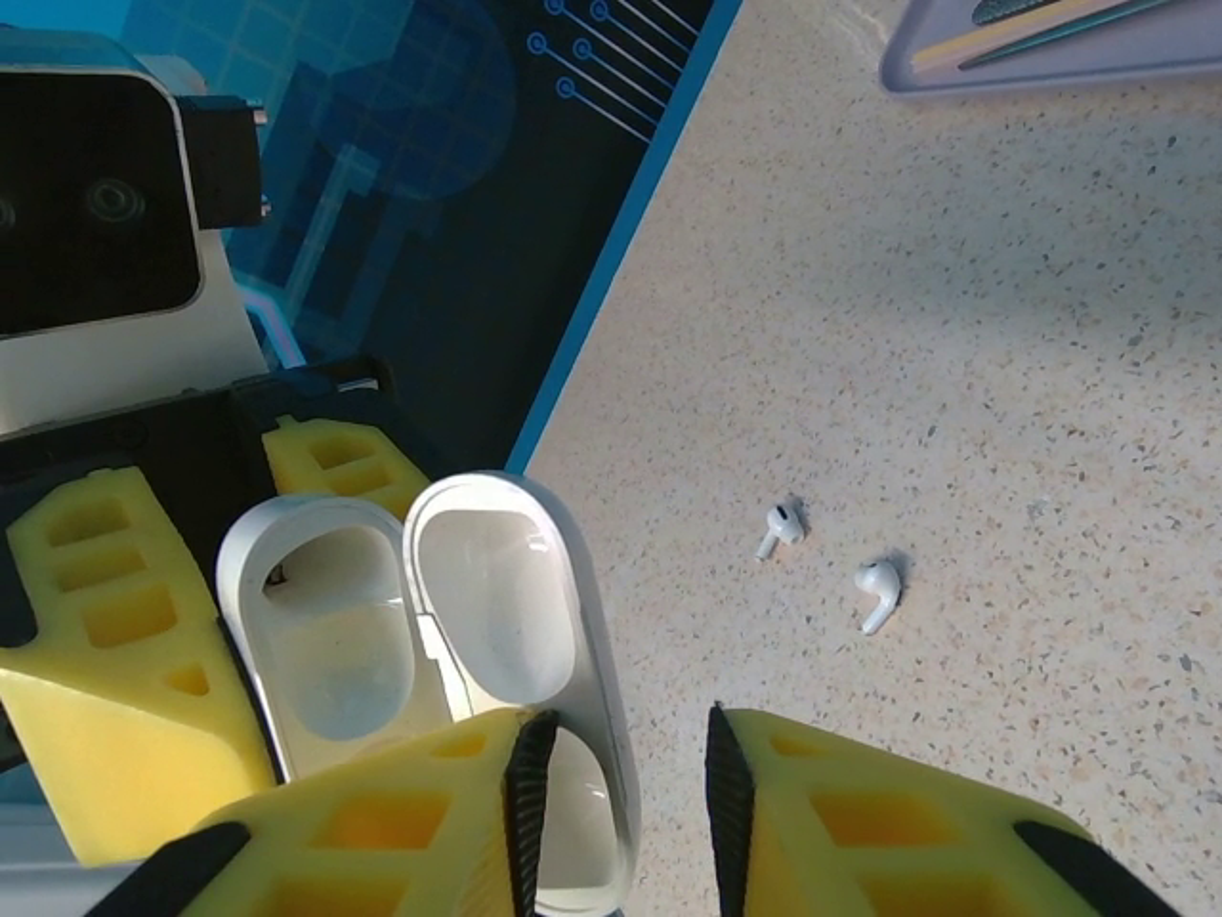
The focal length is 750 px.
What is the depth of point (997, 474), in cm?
30.4
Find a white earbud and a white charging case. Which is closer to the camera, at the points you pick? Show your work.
White earbud: pixel (875, 577), depth ~ 32.3 cm
White charging case: pixel (379, 631), depth ~ 10.2 cm
Depths: 10.2 < 32.3
Closer to the camera: white charging case
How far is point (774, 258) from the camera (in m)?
0.48
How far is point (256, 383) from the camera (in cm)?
15.0
